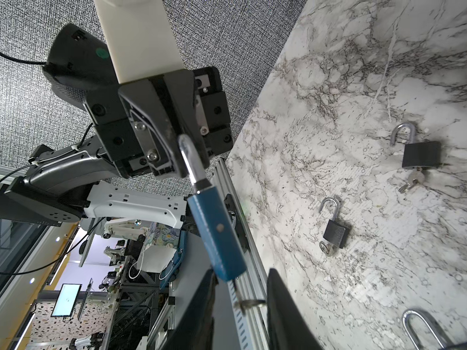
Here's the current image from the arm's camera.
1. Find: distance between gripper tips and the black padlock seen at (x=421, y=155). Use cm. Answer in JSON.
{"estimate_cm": 24.8}
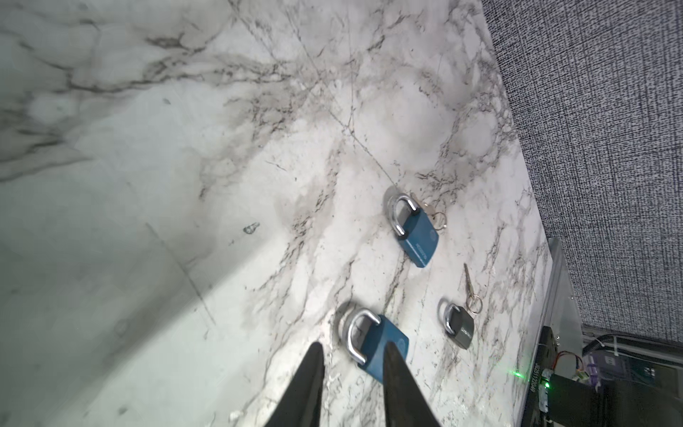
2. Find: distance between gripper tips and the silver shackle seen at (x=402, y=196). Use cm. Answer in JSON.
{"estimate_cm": 13.5}
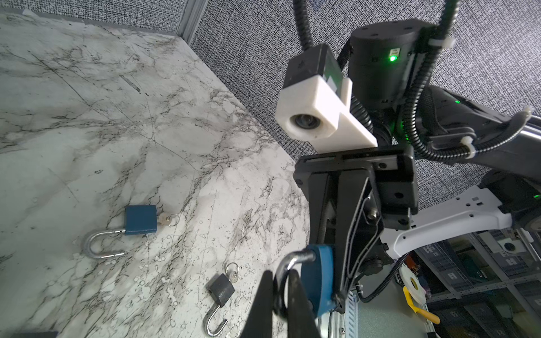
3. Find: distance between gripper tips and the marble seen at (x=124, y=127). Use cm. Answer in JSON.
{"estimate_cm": 36.8}
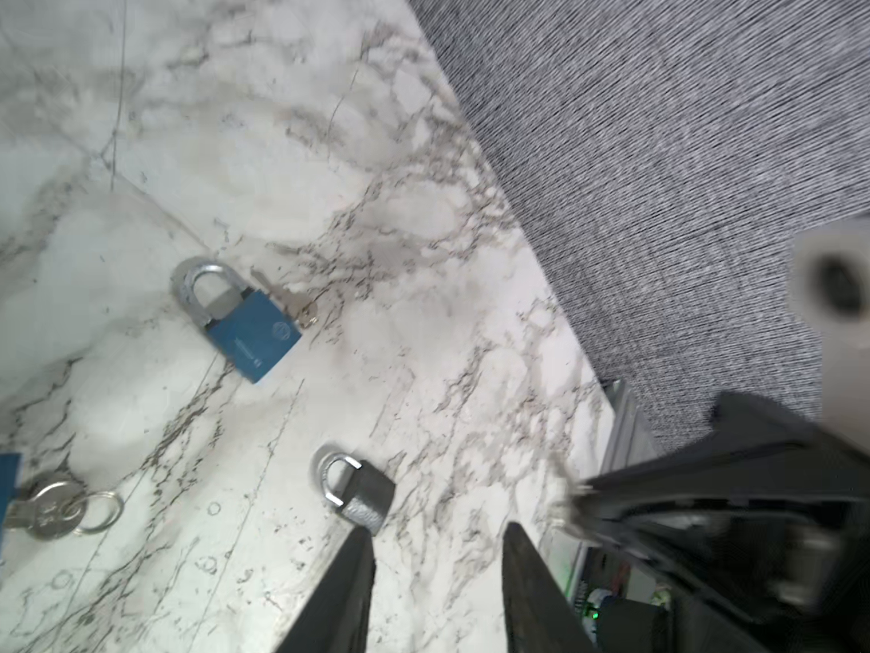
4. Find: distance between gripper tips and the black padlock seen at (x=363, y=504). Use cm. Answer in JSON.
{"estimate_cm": 14.7}
